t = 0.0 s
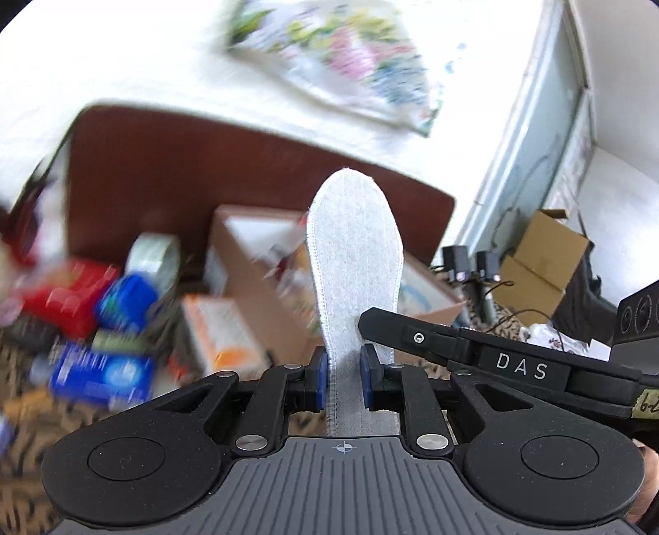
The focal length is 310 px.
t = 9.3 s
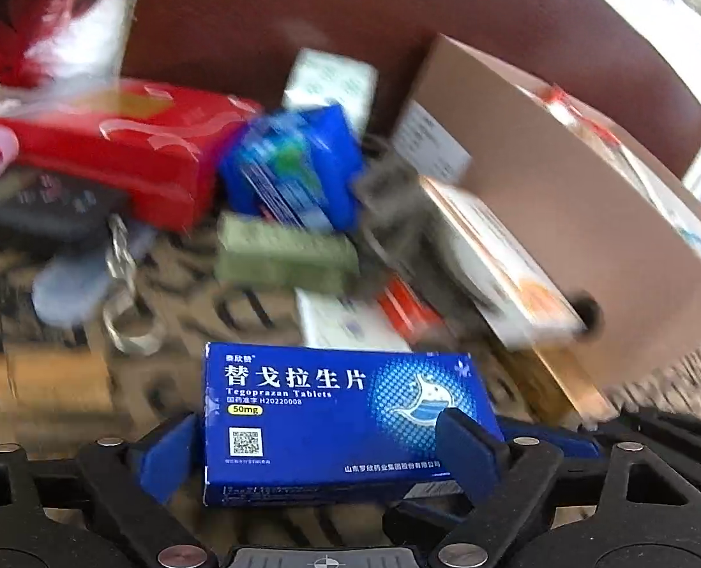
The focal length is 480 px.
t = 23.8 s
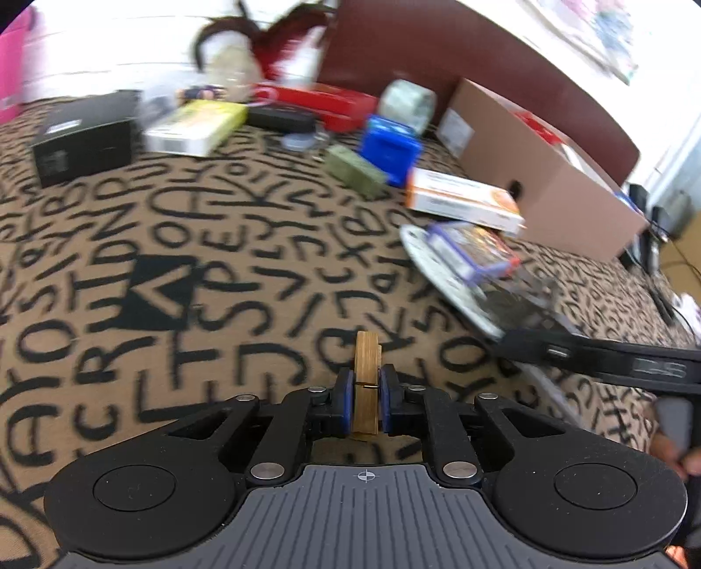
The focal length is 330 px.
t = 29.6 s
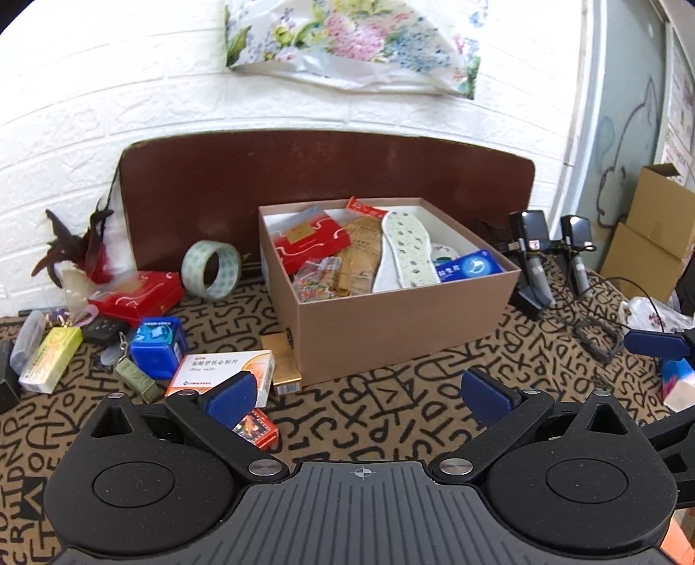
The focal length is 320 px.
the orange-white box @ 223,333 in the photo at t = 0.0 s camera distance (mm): 303
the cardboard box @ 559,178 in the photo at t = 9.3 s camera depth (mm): 256
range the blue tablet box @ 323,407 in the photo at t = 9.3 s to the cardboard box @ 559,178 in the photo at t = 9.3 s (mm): 202
